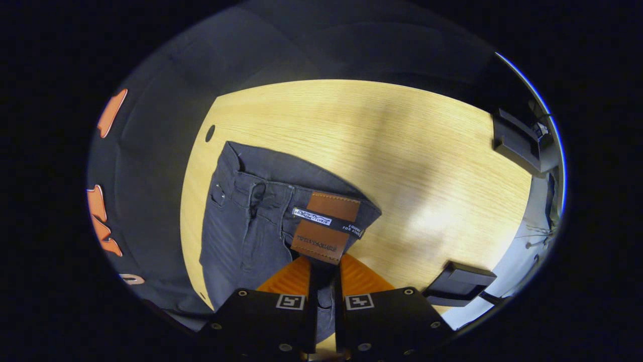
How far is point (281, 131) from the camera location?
0.227m

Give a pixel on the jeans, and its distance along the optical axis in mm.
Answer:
(251, 226), 192 mm

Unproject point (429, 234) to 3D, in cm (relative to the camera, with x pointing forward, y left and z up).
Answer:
(12.5, -10.4, -5.4)

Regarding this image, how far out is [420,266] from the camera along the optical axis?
0.402ft

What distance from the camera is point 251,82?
0.402 metres

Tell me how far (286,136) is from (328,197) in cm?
14.1

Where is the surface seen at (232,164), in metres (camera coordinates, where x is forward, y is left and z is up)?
(0.251, 0.160, 0.042)

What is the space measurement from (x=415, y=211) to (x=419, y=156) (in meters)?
0.063

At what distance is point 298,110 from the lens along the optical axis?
22.0cm

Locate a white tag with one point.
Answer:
(312,216)

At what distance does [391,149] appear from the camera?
0.510 feet

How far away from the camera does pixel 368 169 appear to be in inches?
6.46

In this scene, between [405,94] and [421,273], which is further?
[405,94]

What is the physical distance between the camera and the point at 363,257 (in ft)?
0.498

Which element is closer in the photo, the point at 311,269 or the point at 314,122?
the point at 311,269

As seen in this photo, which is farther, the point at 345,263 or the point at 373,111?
the point at 373,111

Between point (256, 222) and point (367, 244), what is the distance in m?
0.135

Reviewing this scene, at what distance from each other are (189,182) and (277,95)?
1.304 ft

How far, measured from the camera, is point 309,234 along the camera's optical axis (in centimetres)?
12.0
